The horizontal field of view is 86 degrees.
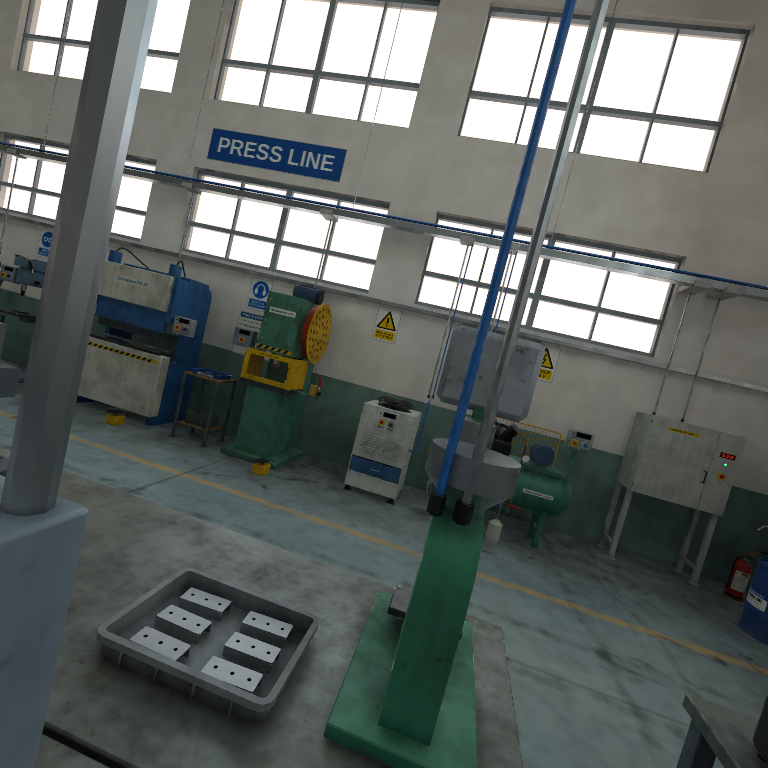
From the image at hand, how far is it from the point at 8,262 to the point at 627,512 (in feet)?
31.50

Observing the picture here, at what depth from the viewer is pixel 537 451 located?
4.36m

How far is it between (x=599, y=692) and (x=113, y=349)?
5.77 m

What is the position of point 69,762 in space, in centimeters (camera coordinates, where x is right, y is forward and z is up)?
(-46.9, 61.4, -56.4)

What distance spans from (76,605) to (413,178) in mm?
5473

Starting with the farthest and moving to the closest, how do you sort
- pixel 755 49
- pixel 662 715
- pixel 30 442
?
pixel 755 49 → pixel 662 715 → pixel 30 442

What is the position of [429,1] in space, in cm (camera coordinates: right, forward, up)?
(58.4, 528.4, 490.6)

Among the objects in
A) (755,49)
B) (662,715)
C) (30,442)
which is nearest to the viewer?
(30,442)

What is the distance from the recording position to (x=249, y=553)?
1289mm

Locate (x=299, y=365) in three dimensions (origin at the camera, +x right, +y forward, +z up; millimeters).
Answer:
(-972, 4738, 213)

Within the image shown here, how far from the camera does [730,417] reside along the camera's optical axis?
4.66m

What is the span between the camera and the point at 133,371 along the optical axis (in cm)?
505.3

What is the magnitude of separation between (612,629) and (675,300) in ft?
11.96

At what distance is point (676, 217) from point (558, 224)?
1273mm

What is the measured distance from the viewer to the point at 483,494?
741mm

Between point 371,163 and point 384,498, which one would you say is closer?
point 384,498

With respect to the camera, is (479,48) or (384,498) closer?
(384,498)

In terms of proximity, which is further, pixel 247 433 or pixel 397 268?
pixel 397 268

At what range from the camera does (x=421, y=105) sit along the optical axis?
5243 millimetres

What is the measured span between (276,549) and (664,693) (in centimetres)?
268.1

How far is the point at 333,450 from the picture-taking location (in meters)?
5.55

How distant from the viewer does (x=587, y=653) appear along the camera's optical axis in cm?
268.7

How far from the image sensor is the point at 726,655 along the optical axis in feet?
10.20
